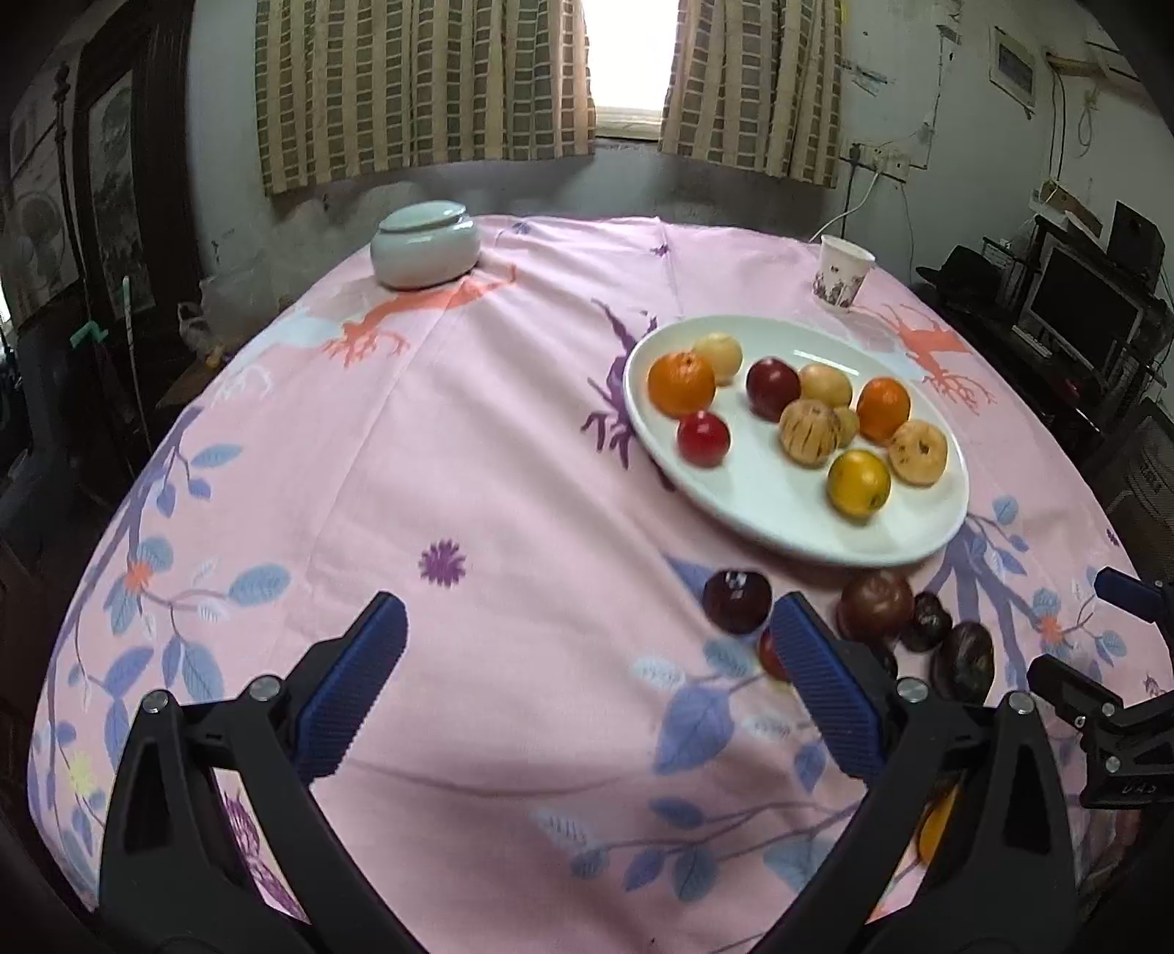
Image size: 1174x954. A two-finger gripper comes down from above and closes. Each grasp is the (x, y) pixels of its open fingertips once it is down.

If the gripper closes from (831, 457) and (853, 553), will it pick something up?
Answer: No

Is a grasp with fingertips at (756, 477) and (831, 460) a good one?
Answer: No

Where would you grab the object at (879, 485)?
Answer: [[826, 469], [869, 536]]

